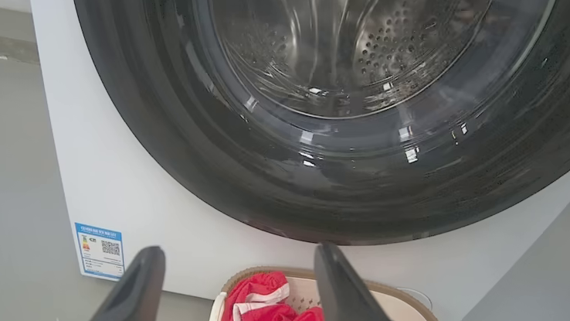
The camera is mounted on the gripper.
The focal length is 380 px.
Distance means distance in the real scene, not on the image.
- Between point [239, 40] and point [86, 254], what's the distance? Roughly is fine.
- approx. 0.40 metres
- From where this photo was taken, how far away is point [239, 40]? Roughly is fine.
- approx. 0.40 metres
- Judging by depth only, is point [277, 257] nearer to the viewer than point [551, 274]? (yes/no)
- yes
- Could you estimate how far point [446, 145] is from the camera? Roughly is fine.
- approx. 0.41 metres
- how far apart point [551, 274] and point [446, 145]
Roughly is fine.
- approx. 0.73 metres
